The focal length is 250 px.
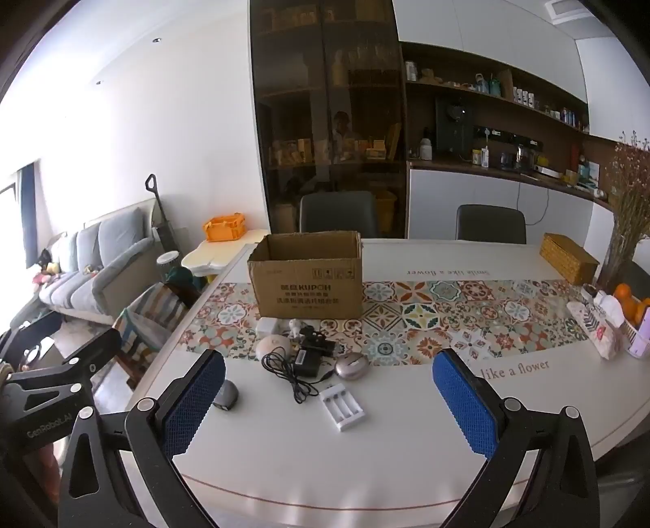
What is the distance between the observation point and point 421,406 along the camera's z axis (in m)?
0.348

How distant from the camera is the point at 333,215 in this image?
3.914 feet

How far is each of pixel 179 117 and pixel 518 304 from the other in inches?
94.82

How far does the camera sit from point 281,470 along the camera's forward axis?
0.893 feet

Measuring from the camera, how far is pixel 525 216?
3.766 ft

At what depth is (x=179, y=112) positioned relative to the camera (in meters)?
1.432

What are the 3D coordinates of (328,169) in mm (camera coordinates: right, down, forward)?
(-1, -655, 1385)

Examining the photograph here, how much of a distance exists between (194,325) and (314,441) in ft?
1.376

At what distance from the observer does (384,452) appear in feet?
0.949

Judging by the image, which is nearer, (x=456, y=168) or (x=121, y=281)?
(x=456, y=168)

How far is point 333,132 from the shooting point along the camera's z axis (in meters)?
1.254

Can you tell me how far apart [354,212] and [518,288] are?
82.2 cm

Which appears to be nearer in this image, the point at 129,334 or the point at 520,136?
the point at 129,334

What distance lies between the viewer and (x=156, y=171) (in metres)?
1.692

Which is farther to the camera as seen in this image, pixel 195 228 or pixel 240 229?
pixel 195 228

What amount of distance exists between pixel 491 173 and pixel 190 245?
2.392 m

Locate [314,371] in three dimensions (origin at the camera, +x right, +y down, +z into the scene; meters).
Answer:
(-0.025, 0.155, 0.406)
